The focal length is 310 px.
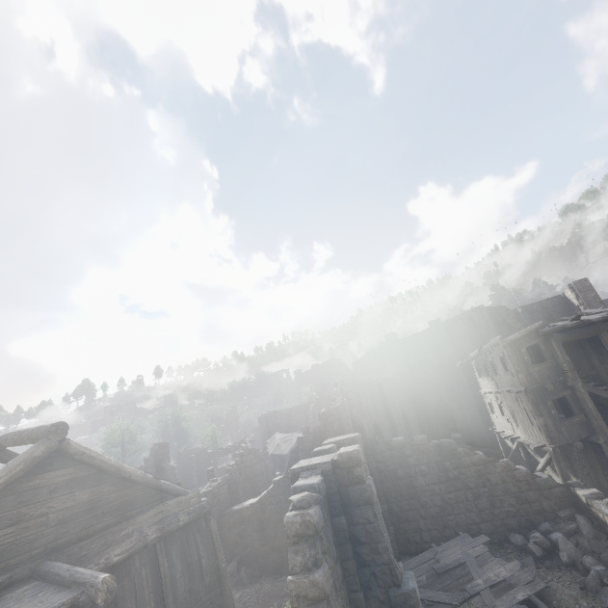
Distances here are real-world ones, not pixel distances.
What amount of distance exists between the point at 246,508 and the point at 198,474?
2738 centimetres

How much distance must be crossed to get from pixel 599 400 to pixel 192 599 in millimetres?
21111

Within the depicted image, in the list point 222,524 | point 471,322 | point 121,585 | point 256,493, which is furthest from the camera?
point 471,322

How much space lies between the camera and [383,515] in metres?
15.9

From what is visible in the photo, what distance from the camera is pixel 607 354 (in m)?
17.5

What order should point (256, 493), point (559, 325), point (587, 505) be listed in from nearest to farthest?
point (587, 505), point (559, 325), point (256, 493)

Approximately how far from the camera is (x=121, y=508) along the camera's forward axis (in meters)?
8.52

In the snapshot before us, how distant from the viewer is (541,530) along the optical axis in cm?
1372

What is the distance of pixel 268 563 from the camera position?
54.8 feet

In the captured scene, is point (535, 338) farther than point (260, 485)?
No

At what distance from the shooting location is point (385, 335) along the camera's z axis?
35.5 metres

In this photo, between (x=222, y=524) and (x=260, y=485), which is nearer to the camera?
(x=222, y=524)

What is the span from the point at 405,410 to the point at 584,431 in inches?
580

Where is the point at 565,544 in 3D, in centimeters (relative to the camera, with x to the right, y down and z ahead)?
(1045, 969, 1239)

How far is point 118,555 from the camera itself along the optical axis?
25.8 ft

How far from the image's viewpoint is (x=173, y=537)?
30.5 ft

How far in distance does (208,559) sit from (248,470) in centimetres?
1361

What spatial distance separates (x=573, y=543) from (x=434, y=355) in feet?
69.2

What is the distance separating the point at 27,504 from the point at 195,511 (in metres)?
4.75

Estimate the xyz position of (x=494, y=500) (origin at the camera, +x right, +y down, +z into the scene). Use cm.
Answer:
(926, 961, 1502)

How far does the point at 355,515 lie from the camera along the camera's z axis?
8.56 metres

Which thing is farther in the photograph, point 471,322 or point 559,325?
point 471,322

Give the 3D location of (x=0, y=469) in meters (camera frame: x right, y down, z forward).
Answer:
(-6.57, 3.62, 6.64)
